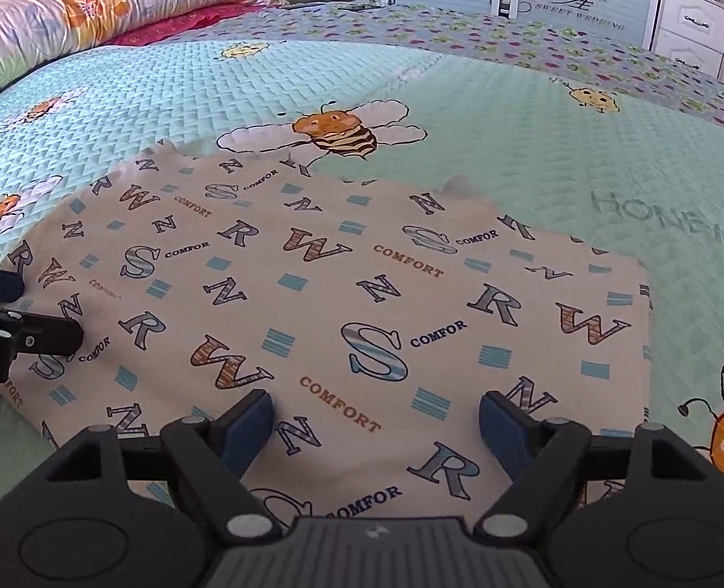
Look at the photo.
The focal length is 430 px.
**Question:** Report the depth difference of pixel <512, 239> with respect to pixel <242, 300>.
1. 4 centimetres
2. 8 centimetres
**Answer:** 1

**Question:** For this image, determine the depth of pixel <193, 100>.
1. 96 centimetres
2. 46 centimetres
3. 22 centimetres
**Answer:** 2

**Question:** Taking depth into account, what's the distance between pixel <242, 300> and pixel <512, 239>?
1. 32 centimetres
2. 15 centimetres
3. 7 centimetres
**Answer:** 2

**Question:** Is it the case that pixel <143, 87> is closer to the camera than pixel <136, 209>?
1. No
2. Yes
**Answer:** 1

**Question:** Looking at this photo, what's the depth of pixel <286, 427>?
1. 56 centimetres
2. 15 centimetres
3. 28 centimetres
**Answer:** 2

